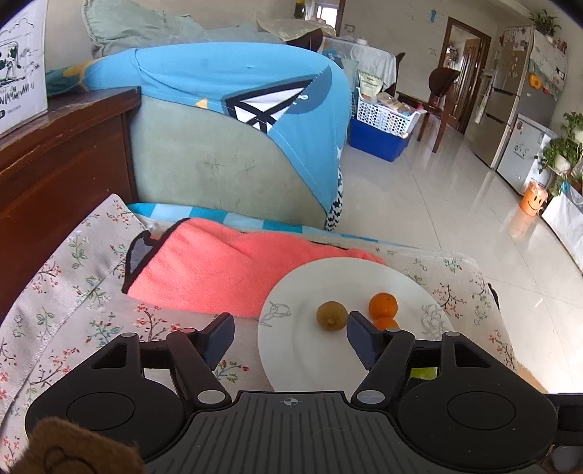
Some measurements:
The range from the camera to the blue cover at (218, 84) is 28.4 cm.
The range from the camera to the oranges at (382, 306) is 25.4 cm.
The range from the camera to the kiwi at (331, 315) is 24.2 cm.
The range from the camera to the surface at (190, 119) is 31.9 cm.
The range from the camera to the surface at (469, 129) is 292.7 cm.
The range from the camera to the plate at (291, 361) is 21.5 cm.
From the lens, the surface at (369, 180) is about 135.0 cm away.
